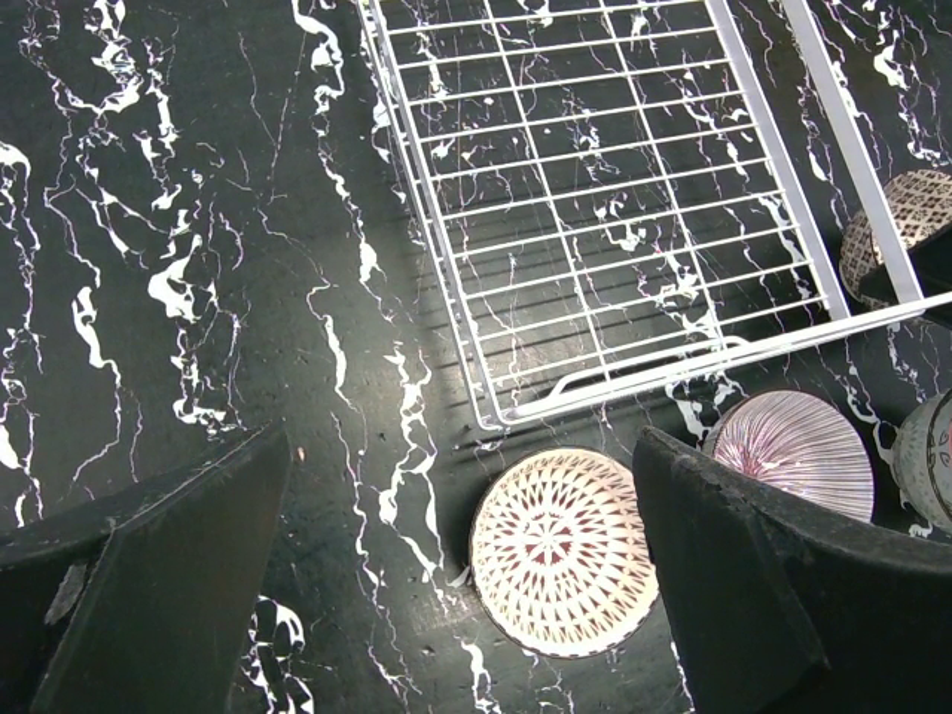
Tell me whether the white-lattice bowl at (563, 571) sits left of the fingers. -> No
sideways offset the dish rack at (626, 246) vs gripper -> 119 millimeters right
how far in front of the tool tip is the white-lattice bowl at (563, 571), along the approach -> Approximately 52 millimeters
